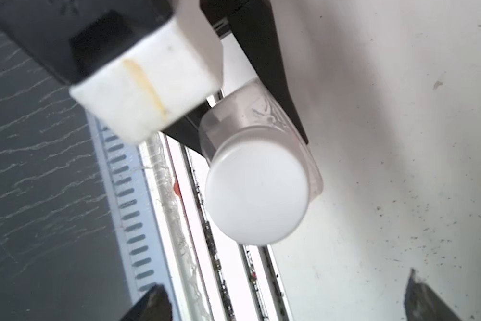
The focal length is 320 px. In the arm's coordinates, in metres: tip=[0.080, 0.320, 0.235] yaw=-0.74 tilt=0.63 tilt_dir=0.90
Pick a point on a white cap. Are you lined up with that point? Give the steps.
White cap: pixel (254, 196)
Spot straight below the gripper: (302, 213)
Offset right in the picture ≈ -0.014 m
Offset up in the picture ≈ 0.027 m
Picture right, in the arm's axes = (cos(yaw), sin(yaw)) = (cos(-0.74), sin(-0.74)) = (0.738, -0.674)
Picture up, in the arm's axes = (-sin(yaw), cos(yaw)) = (0.674, 0.738)
Move = offset right × picture right + offset up × picture up = -0.014 × (0.738, -0.674) + 0.027 × (0.674, 0.738) = (0.008, 0.029) m
Goal = tip + move = (0.080, 0.320) + (0.008, 0.029) = (0.088, 0.349) m
Distance to move = √(0.008² + 0.029²) = 0.030 m
Lined up (within 0.02 m)? 0.030 ≥ 0.02, so no
